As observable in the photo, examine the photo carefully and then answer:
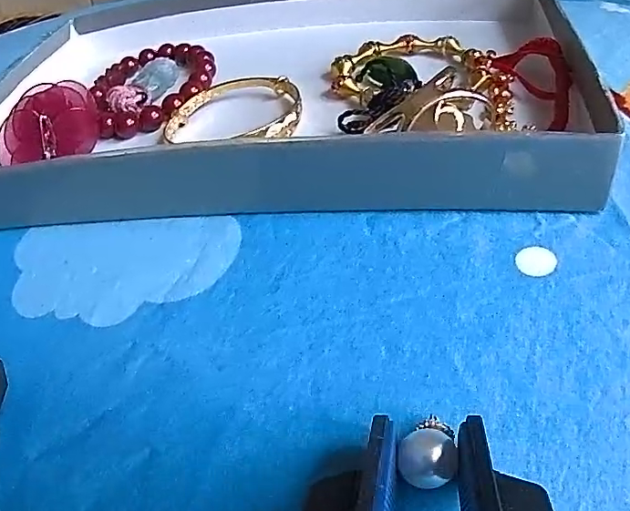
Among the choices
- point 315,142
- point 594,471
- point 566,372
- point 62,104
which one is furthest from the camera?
point 62,104

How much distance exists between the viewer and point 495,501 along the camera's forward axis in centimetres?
8.0

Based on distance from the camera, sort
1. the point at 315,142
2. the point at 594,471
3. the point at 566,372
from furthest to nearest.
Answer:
the point at 315,142 → the point at 566,372 → the point at 594,471

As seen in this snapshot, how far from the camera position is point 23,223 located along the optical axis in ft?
0.71

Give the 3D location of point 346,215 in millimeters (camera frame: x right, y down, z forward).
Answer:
(11, -13, 189)

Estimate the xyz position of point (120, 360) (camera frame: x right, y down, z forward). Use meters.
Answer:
(-0.060, 0.030, 0.162)

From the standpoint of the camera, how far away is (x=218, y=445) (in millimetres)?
137

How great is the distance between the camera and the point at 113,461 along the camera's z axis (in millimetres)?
138

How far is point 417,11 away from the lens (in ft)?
0.96

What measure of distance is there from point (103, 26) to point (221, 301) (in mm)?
250

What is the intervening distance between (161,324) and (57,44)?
0.24 metres

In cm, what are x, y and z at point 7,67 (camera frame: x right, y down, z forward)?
(-23.3, -13.9, 35.7)

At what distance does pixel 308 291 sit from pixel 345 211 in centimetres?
3.6

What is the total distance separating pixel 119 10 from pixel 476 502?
0.34m

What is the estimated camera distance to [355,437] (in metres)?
0.13

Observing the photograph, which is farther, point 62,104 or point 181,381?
point 62,104

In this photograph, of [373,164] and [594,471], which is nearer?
[594,471]

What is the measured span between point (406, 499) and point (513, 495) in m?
0.04

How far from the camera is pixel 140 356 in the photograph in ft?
0.53

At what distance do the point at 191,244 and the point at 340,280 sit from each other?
2.21 inches

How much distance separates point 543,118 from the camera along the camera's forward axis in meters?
0.21

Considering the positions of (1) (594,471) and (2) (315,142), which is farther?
(2) (315,142)

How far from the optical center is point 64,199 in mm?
202
